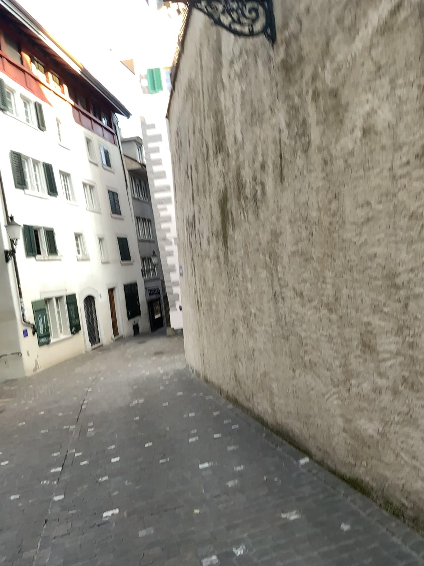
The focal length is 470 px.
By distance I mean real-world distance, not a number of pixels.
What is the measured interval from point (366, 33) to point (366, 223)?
0.96 metres

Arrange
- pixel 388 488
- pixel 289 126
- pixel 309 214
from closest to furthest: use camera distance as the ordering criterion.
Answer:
1. pixel 388 488
2. pixel 309 214
3. pixel 289 126

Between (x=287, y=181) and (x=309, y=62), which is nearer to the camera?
(x=309, y=62)

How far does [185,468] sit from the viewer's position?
413 centimetres

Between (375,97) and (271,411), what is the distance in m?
3.35

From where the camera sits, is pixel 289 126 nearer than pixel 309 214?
No

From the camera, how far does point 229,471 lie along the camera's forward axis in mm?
3898

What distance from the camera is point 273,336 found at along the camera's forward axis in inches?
178

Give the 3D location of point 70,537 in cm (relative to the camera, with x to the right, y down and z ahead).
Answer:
(-97, 179, 322)

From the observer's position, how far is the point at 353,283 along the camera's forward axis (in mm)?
2791

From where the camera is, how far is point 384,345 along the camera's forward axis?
254 centimetres

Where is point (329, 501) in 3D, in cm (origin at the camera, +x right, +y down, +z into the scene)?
(75, 143, 298)

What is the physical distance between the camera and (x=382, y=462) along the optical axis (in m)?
2.69

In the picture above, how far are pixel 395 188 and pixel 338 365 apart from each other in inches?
54.1

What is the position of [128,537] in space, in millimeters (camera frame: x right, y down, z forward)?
(-539, 1690, 3041)

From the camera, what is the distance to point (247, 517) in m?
2.95

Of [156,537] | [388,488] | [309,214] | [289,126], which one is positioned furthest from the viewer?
[289,126]

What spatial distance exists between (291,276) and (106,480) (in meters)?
2.49

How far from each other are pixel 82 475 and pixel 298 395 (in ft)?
7.39

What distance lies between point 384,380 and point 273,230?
1.99 meters

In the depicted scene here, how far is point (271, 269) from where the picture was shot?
4.45 meters

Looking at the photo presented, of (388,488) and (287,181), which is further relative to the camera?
(287,181)

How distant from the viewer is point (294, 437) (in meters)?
4.22
